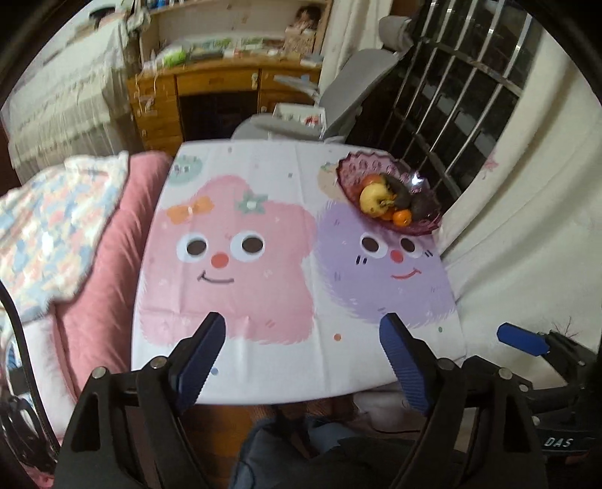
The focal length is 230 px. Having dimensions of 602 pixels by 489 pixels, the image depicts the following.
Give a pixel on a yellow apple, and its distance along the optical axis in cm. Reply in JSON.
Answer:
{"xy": [373, 196], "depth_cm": 44.6}

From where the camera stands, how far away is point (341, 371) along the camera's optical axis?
0.344m

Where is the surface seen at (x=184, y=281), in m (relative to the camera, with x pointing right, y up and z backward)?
(-0.209, -0.048, -0.382)

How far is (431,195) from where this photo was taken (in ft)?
1.670

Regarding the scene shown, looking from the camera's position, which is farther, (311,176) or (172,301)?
(311,176)

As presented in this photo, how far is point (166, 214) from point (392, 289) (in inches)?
19.87

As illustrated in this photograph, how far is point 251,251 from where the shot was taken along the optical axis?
1.414ft

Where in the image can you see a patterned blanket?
(49,218)

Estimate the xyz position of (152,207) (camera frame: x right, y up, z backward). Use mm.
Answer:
(-502, 163, -663)

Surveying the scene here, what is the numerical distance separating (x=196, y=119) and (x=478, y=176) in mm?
1709

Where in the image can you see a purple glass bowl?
[348, 175]

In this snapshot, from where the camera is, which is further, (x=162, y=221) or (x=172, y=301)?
(x=162, y=221)

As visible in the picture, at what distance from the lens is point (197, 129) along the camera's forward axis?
1.402 meters

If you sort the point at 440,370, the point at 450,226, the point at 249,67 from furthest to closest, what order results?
the point at 249,67 → the point at 450,226 → the point at 440,370

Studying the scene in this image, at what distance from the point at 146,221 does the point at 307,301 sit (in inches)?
23.49

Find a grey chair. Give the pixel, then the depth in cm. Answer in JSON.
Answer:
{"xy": [339, 98], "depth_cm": 74.2}

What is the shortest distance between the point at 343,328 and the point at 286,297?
11.2 cm

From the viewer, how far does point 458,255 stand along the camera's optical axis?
45.6 centimetres

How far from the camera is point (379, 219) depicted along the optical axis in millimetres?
503

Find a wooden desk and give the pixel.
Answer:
(211, 94)

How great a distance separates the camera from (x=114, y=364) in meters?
0.399

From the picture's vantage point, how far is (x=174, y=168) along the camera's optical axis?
0.520m
